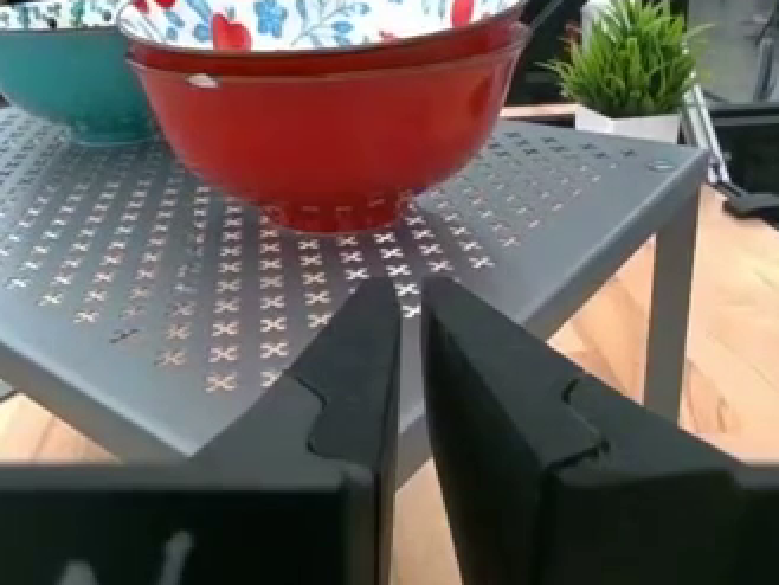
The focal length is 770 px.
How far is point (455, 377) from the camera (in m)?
0.084
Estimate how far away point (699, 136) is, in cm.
68.5
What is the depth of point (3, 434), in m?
0.392
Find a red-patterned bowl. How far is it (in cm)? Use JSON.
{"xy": [344, 13], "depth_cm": 27.4}
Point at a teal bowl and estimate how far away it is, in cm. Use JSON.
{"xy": [48, 43], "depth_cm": 28.3}
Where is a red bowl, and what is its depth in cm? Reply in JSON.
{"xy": [327, 145], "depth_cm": 18.7}
